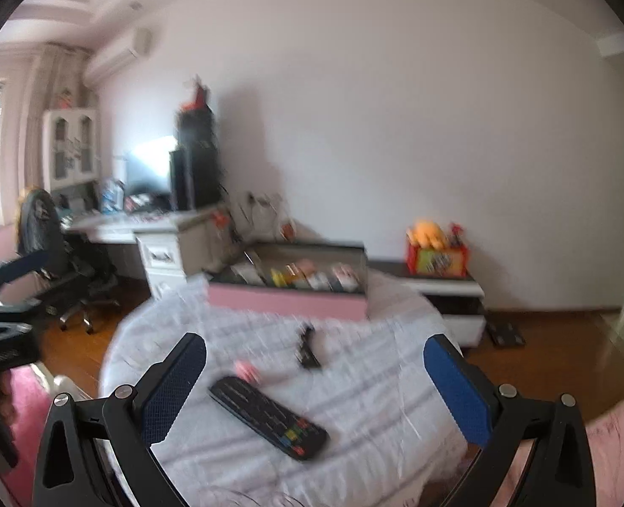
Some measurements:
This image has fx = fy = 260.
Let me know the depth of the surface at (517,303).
Roughly 56.6 inches from the viewpoint.
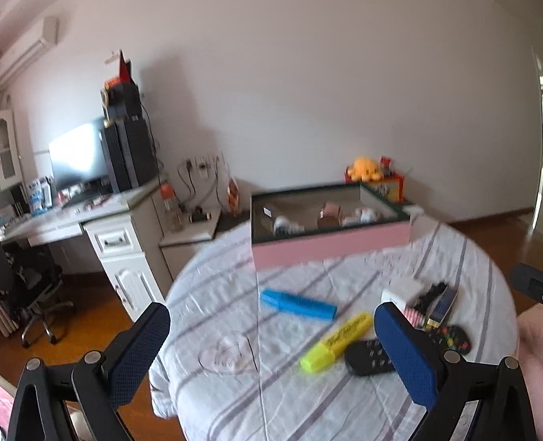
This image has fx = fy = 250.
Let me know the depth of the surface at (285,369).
Roughly 8.6 inches from the viewpoint.
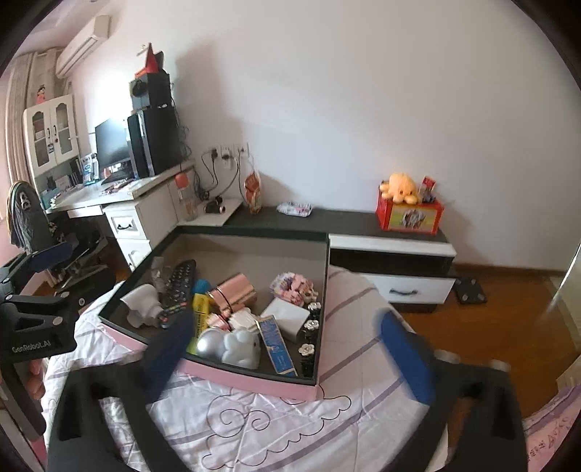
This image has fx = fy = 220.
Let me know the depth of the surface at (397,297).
Roughly 41.0 inches from the viewpoint.
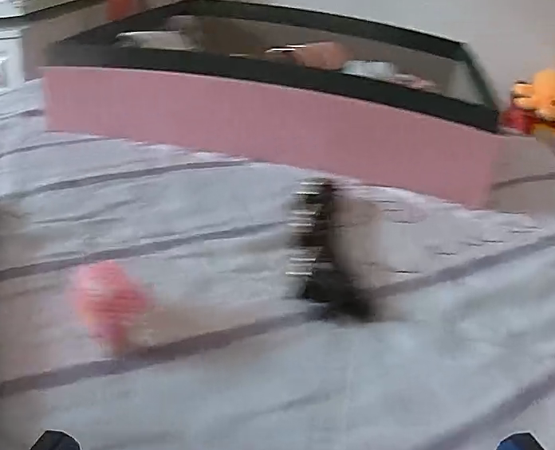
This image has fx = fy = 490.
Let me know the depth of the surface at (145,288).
Roughly 7.0 inches from the viewpoint.
